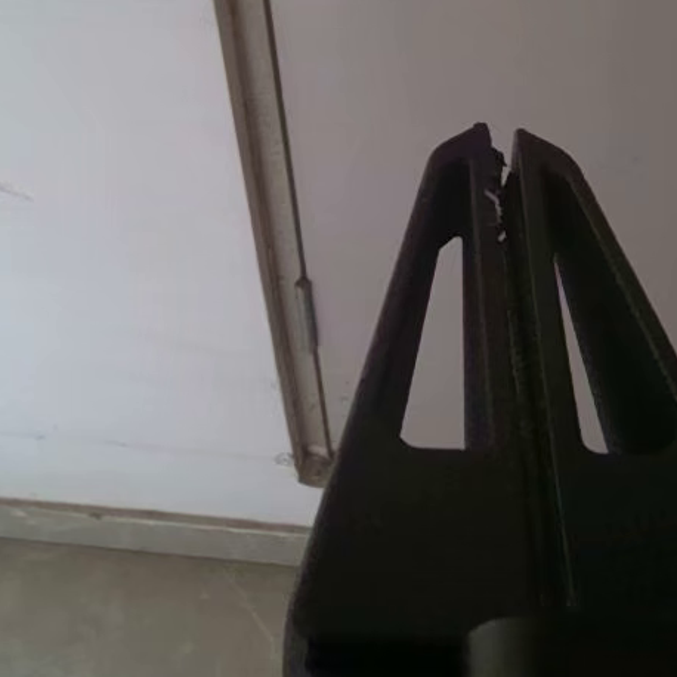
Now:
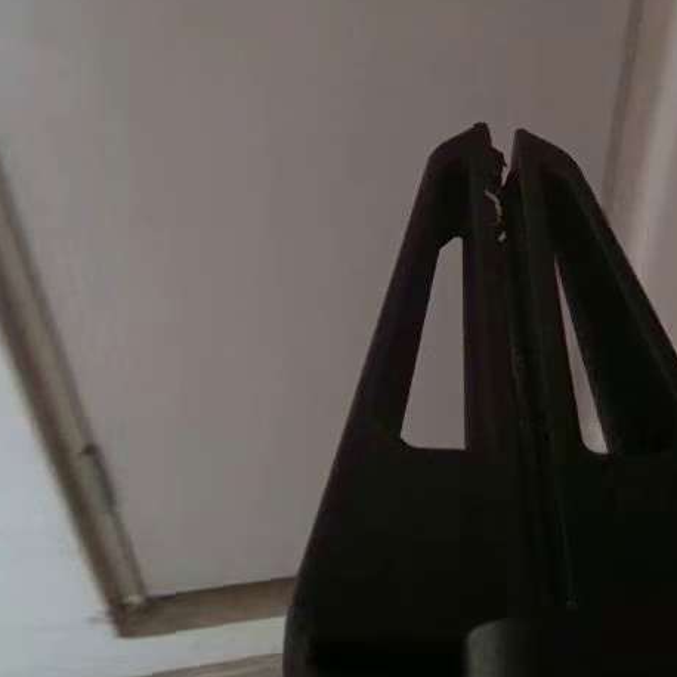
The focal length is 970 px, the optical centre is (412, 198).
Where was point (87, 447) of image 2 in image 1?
[301, 279]
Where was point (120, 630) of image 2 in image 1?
[302, 476]
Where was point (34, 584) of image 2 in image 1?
[230, 410]
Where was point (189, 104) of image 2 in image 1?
out of view
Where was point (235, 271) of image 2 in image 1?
[479, 115]
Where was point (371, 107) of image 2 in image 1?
out of view
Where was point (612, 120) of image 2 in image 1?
out of view
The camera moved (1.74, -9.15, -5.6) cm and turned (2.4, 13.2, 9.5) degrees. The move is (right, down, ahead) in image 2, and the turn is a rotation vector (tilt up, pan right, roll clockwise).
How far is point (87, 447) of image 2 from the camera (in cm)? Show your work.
In image 1: (301, 279)
Lens distortion: small
Corrected for the turn = (301, 279) rotated by (-2.4, -13.2, -9.5) degrees = (84, 363)
Parallax in y = 363 − 447 = -84 px
Pixels from centre = 363 − 198 = 165 px
Depth = (focal length × move down − pixels from centre × move ahead) ÷ parallax = (970 × (-9.15) − 165 × (-5.6)) ÷ (-84) = (-8875.5 − (-924)) ÷ (-84) = -7951.5 ÷ (-84) = 94.7 cm
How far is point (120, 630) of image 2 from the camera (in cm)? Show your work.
In image 1: (302, 476)
Lens distortion: small
Corrected for the turn = (302, 476) rotated by (-2.4, -13.2, -9.5) degrees = (119, 570)
Parallax in y = 570 − 630 = -60 px
Pixels from centre = 570 − 198 = 372 px
Depth = (focal length × move down − pixels from centre × move ahead) ÷ parallax = (970 × (-9.15) − 372 × (-5.6)) ÷ (-60) = (-8875.5 − (-2083.2)) ÷ (-60) = -6792.3 ÷ (-60) = 113.2 cm
